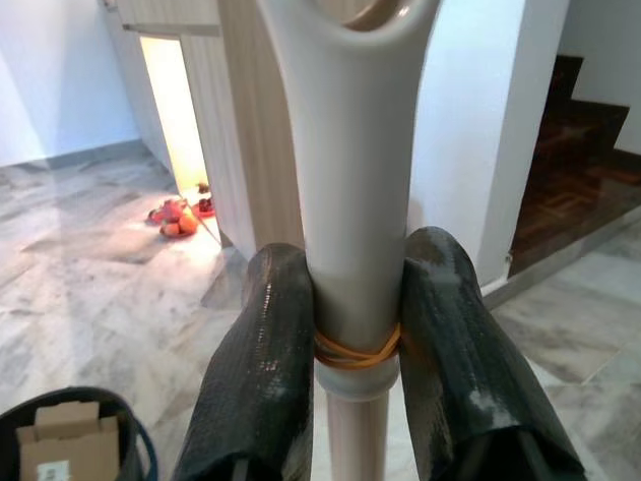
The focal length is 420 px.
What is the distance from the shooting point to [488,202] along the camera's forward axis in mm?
981

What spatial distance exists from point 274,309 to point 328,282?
0.01 metres

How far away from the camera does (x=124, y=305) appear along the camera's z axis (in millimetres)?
1325

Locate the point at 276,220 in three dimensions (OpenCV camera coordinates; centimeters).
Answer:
(-12.6, -6.0, 120.3)

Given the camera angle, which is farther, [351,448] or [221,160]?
[221,160]

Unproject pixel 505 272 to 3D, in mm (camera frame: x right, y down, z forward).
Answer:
(519, 88, 1158)

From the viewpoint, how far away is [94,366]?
1.11 m

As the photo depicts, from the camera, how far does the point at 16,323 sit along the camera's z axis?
1.28 m

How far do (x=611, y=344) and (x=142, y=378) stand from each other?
1.21m

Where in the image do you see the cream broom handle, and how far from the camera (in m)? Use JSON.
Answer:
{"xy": [347, 190], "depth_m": 0.069}

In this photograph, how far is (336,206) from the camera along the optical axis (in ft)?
0.23

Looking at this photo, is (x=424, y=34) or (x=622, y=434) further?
(x=622, y=434)

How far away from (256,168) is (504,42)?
2.095 ft

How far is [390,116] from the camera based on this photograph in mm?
63

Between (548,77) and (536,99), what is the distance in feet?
0.16

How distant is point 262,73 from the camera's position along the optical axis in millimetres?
994

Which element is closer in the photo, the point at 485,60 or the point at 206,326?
the point at 485,60

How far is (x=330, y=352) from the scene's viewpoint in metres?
0.09
